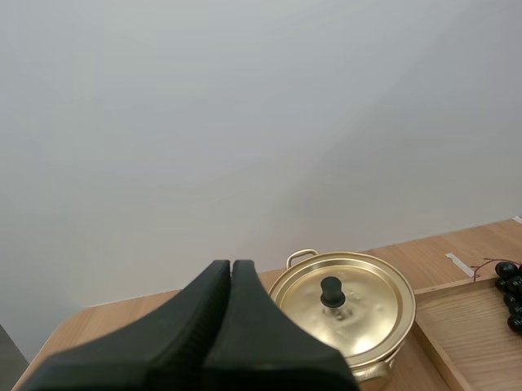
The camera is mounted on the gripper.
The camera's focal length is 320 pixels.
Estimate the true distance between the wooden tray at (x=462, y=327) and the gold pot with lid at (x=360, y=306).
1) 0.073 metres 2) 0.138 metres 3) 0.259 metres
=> 2
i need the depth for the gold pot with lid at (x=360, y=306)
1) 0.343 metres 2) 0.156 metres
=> 1
